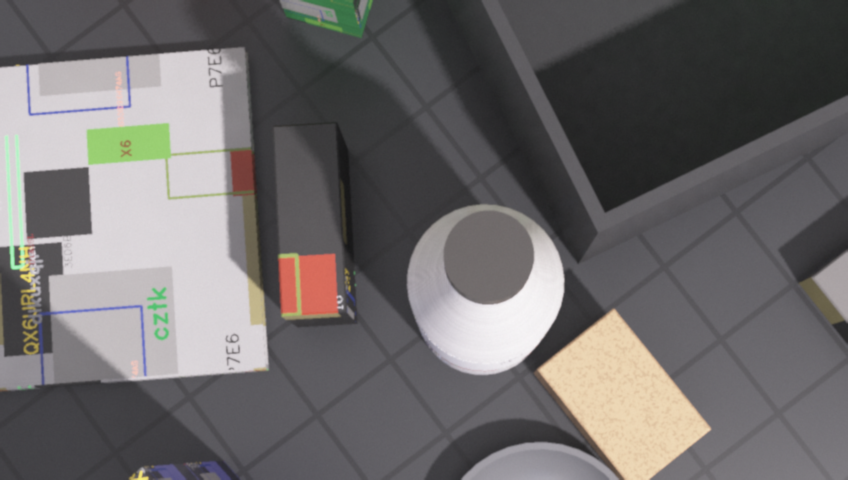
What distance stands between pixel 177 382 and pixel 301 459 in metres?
0.068

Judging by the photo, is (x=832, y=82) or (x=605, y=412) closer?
(x=605, y=412)

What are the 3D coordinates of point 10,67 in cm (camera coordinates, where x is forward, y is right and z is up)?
(79.3, -19.3, 8.1)

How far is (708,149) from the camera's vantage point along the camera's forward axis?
790 mm

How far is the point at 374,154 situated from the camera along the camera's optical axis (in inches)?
31.35

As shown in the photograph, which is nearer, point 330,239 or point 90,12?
point 330,239

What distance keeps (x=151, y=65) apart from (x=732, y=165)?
0.924 ft

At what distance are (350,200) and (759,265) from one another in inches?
7.56

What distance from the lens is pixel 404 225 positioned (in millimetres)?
792

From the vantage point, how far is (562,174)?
691 mm

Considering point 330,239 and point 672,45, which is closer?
point 330,239

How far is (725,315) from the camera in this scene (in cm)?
78.4

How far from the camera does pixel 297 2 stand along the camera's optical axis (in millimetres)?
766

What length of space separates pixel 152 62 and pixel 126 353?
5.35 inches

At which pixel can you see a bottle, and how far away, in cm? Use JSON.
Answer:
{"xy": [484, 287], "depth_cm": 55.6}

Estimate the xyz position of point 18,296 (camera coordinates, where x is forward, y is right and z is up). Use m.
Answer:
(0.780, -0.186, -0.026)

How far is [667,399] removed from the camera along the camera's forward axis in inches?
29.01

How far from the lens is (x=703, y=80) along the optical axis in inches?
31.25
